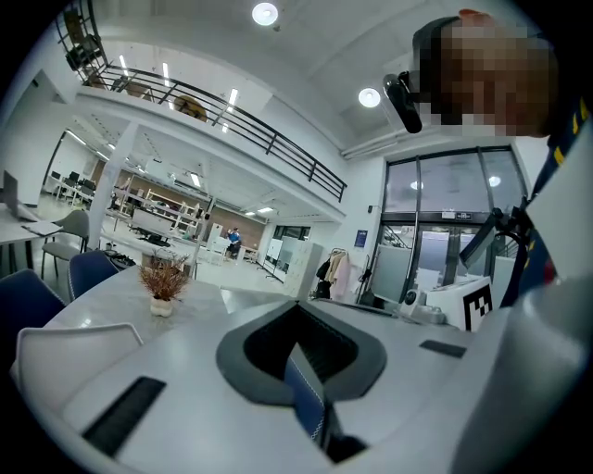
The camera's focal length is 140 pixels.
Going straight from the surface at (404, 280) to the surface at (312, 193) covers 9.8 feet.
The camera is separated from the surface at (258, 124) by 9.0 feet.
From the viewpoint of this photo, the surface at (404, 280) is 8.7 feet away.
